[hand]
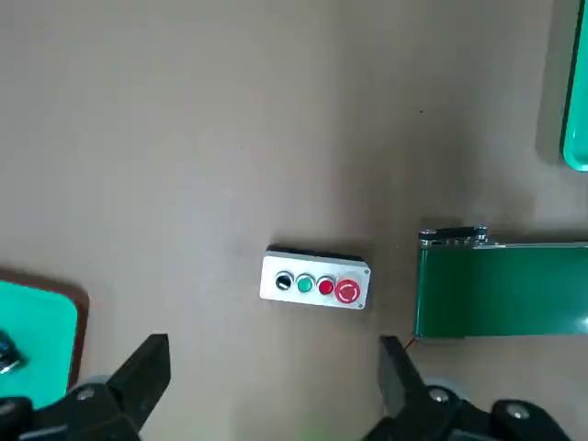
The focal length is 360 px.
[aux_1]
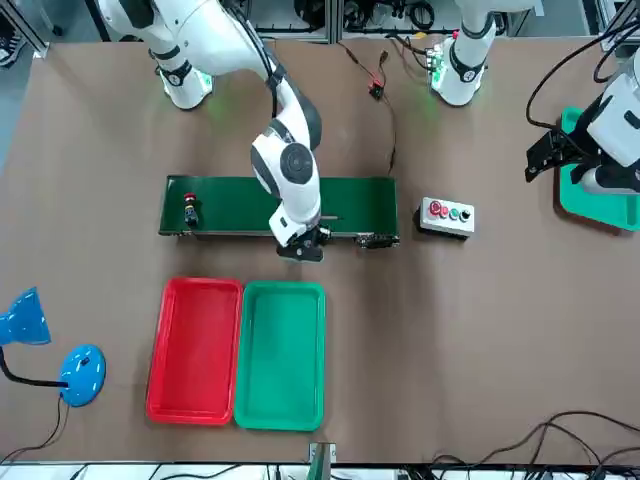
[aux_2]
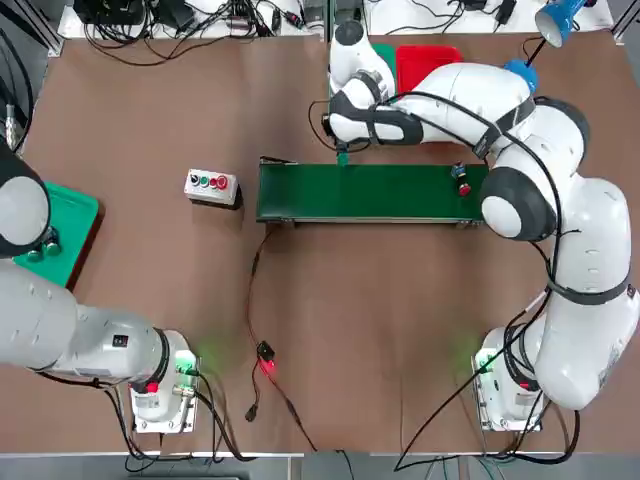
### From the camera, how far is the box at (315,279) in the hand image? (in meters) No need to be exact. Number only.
0.56

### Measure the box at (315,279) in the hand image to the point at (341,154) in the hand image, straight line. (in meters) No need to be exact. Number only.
0.21

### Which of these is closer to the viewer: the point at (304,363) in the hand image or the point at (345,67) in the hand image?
point at (345,67) in the hand image

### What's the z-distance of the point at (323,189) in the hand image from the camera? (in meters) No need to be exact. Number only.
0.60

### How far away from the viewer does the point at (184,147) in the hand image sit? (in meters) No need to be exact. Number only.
0.59

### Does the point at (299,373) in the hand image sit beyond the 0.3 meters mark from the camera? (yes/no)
Yes

